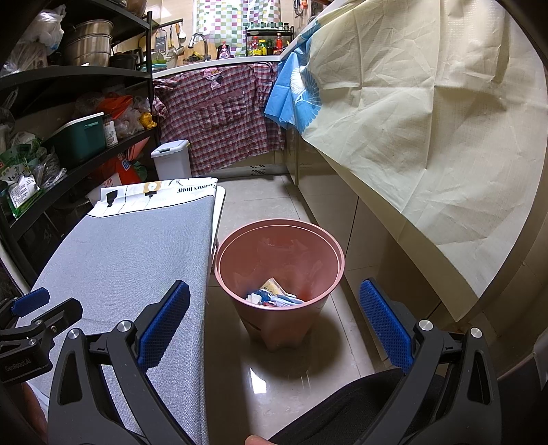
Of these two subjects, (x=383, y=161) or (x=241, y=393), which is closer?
(x=383, y=161)

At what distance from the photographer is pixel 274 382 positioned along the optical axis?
16.12 inches

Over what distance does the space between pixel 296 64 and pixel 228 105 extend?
588mm

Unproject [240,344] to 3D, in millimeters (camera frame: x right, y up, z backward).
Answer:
(-88, -322, -497)

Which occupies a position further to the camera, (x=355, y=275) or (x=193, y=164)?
(x=193, y=164)

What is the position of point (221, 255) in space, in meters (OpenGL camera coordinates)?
(-0.106, -0.062, -0.417)

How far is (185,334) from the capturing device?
215 millimetres

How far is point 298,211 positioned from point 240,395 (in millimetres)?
859

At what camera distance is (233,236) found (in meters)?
0.457

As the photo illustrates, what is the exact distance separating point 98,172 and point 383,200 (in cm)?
103.4

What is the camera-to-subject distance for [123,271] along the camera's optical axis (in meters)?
0.307

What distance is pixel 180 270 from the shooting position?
0.308 meters

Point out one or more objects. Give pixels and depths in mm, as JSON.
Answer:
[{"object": "grey woven cloth", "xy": [130, 253], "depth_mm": 349}, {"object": "pink bin", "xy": [279, 274], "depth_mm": 565}]

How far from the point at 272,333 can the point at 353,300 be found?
0.330 metres

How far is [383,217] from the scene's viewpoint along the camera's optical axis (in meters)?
0.266

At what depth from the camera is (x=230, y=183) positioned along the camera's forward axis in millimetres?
1366

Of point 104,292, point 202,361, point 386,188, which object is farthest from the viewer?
point 104,292

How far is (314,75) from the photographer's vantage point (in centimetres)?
42.9
